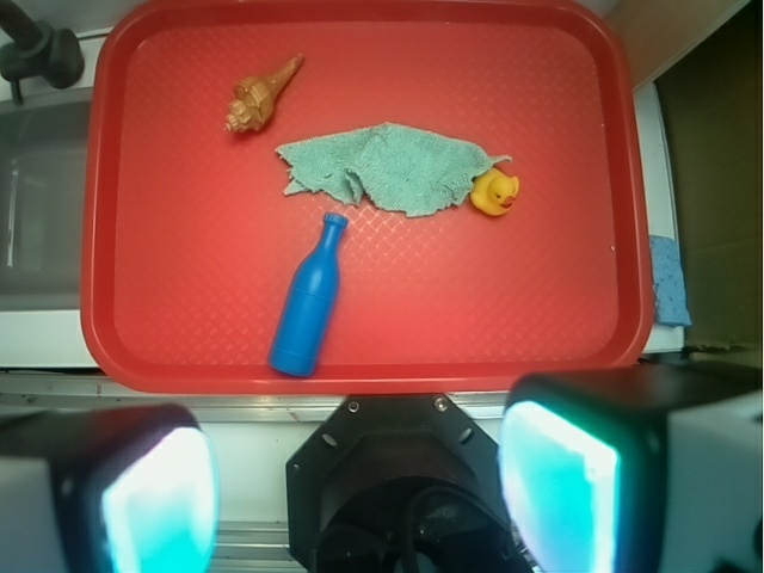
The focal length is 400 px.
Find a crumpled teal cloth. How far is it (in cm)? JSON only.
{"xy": [389, 168], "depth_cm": 28.0}
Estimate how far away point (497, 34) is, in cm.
29.9
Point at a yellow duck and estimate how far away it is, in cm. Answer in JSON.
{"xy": [496, 190], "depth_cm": 26.4}
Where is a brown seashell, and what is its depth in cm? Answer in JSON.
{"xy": [263, 96], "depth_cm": 26.7}
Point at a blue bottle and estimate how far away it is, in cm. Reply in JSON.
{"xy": [309, 302], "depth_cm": 25.4}
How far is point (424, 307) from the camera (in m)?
0.283
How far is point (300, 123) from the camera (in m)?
0.290
